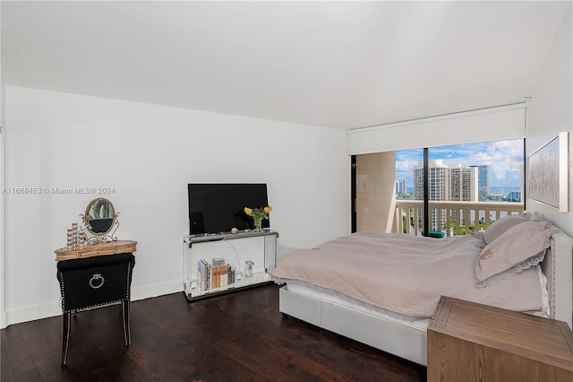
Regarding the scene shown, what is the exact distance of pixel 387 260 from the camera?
278cm

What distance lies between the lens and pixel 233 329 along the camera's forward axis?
2.91 meters

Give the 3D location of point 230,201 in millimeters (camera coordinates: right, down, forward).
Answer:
(-803, 148, 4270)

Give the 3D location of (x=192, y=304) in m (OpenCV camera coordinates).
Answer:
(-1.12, 1.36, 3.58)

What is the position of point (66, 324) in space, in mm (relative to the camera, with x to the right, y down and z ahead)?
(-1762, 1066, 2387)

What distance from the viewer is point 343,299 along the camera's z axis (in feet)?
8.81

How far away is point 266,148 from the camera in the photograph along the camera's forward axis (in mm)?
4852

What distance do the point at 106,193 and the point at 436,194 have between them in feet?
15.9

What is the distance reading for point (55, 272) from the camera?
130 inches

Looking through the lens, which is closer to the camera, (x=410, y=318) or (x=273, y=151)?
(x=410, y=318)

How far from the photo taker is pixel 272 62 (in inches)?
101

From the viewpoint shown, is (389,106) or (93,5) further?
(389,106)

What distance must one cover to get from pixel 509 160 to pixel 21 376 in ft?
19.1

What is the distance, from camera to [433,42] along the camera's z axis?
2232mm

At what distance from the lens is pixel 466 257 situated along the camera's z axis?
8.23ft

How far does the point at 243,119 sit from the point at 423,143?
2951 millimetres

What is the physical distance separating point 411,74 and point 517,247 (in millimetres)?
1759

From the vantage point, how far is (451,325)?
1681 mm

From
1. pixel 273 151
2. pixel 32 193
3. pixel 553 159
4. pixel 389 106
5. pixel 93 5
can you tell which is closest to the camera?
pixel 93 5

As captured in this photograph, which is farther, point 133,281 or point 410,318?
point 133,281

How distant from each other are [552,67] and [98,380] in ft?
13.6

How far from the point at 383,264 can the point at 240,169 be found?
8.75 ft

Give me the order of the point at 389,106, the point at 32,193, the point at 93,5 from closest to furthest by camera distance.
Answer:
the point at 93,5 → the point at 32,193 → the point at 389,106
